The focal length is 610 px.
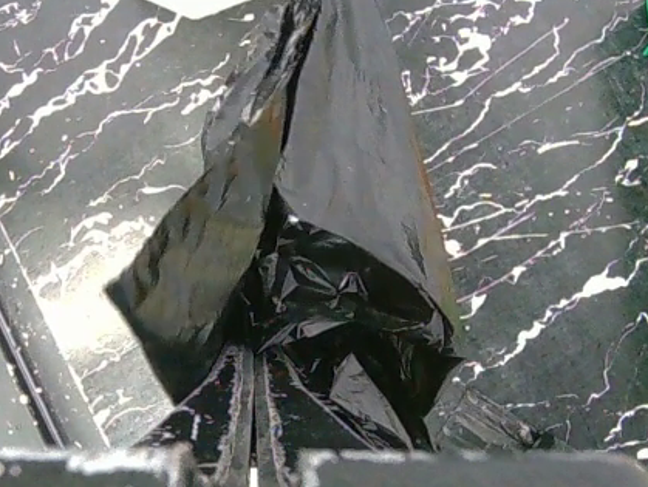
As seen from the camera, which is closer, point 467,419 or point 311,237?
point 311,237

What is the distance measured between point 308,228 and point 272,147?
18 mm

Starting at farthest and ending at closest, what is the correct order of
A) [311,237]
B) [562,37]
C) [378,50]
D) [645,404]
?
[562,37] > [645,404] > [378,50] > [311,237]

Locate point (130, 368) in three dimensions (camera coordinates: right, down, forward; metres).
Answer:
(-0.145, 0.094, 0.439)

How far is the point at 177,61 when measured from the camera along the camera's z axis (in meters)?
0.48

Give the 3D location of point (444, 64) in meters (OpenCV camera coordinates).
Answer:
(0.087, -0.130, 0.459)

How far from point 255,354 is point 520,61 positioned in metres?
0.39

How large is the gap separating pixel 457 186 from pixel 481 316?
0.09 meters

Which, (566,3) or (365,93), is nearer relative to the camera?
(365,93)

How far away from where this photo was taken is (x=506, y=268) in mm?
428

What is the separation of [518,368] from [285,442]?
364 millimetres

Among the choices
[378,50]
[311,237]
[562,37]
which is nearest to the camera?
[311,237]

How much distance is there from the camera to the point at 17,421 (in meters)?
0.44

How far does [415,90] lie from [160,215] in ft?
0.69

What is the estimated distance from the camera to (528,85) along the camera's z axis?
45.0 cm

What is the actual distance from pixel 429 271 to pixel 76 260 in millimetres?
390

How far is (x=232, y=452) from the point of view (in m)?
0.08

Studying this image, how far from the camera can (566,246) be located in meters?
0.43

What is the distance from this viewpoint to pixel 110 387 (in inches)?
17.25

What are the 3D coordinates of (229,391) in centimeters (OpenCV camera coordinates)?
(-1.6, 2.6, 10.2)

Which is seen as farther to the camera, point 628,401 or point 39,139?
point 39,139

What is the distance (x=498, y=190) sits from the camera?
0.44 metres

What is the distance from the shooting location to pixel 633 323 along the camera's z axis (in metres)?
0.41
